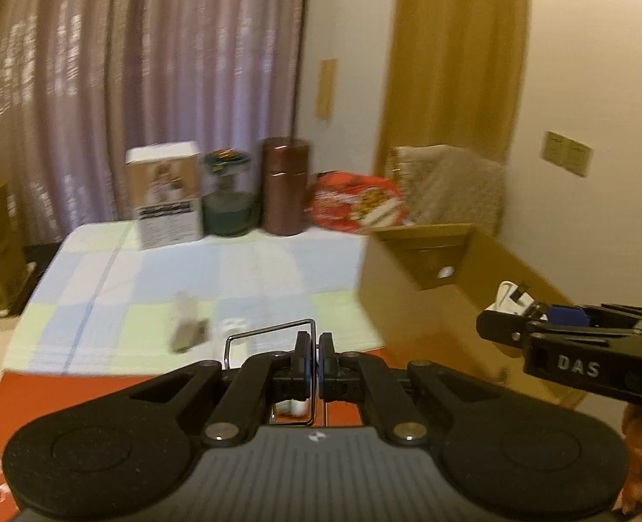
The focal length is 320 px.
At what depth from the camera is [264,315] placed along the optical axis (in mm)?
474

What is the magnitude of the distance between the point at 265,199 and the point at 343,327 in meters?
0.33

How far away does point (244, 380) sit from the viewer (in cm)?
8.3

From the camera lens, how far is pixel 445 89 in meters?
0.73

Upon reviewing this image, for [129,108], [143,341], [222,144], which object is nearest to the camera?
[143,341]

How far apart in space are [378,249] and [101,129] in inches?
55.39

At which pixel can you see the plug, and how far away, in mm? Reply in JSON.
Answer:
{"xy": [508, 295], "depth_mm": 183}

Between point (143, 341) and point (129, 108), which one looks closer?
point (143, 341)

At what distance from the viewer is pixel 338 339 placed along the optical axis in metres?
0.45

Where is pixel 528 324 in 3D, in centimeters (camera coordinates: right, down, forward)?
(10.8, 3.3, 14.0)

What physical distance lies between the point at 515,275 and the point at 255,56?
4.483 feet

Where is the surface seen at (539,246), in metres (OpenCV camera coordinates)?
(0.685, -0.044, 0.844)

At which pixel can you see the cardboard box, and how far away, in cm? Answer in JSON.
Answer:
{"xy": [432, 262], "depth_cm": 52.9}

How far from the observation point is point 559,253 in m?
0.77

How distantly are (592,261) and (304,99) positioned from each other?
4.055 feet

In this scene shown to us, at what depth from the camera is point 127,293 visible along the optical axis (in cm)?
46.7

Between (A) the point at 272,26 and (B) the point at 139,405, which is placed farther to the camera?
(A) the point at 272,26

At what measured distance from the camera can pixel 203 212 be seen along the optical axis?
2.050 ft

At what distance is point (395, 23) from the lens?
600mm
